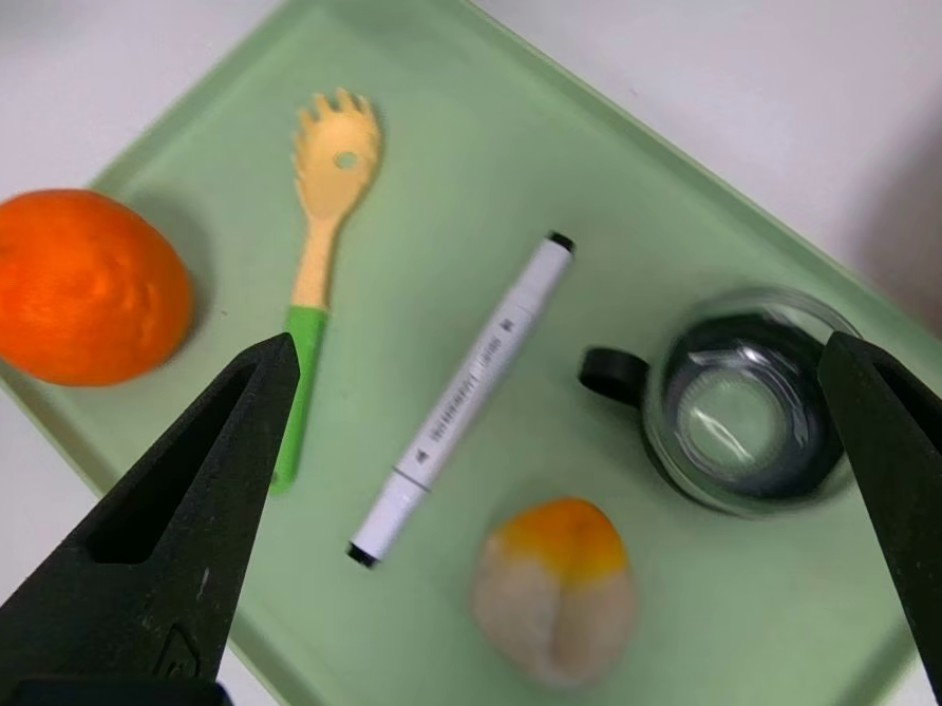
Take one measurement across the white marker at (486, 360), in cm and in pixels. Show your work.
Actual size ≈ 15.3 cm
Edges: (359, 562), (565, 237)
Size in the image = √((565 - 359)² + (562 - 237)²) = 385 px
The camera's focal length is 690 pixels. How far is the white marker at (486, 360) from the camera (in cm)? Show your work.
Distance = focal length × actual size / size in the image = 690 × 15.3 / 385 = 27.4 cm
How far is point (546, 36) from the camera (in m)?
0.324
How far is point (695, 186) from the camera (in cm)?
29.6
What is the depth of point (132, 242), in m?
0.252
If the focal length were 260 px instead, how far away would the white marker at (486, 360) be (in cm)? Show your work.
Distance = focal length × actual size / size in the image = 260 × 15.3 / 385 = 10.3 cm
